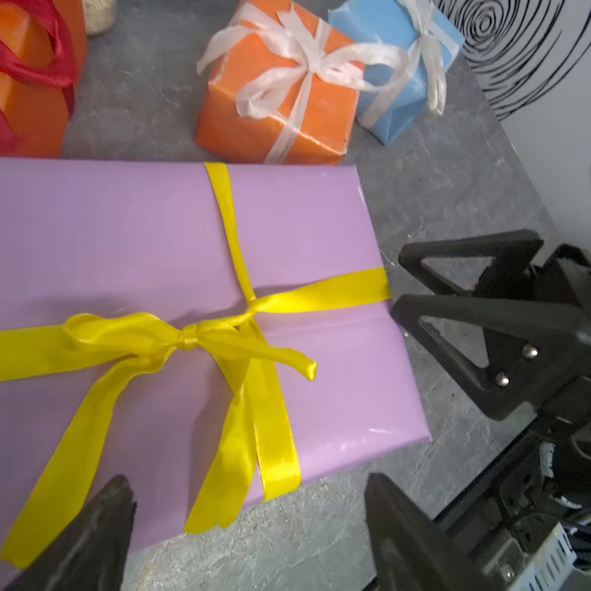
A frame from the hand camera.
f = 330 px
Prompt: Tell me the horizontal and vertical moves to align the end effector with the lilac gift box seen at (41, 241). (Unit: cm) No need to be exact.
Response: left 9, then up 4

Prompt: Tell me the horizontal and vertical moves to align the end effector with the white bow seen at (291, 42). (Unit: cm) No need to be exact.
Response: right 4, then up 15

Prompt: Tell me the horizontal and vertical moves to align the end effector with the blue box seen at (370, 21). (Unit: cm) No need to be exact.
Response: right 13, then up 18

Prompt: how far ahead along the gripper direction is the lilac gift box seen at (41, 241)
(Unit: cm) No need to be exact.
Response: 8

Prompt: How far away along the pointing direction is the blue box seen at (370, 21) from the gripper fingertips? (Unit: cm) No need to be exact.
Response: 37

Prompt: how far do the fingers have to go forward to get to the white bow seen at (291, 42)
(Unit: cm) No need to be exact.
Response: 29

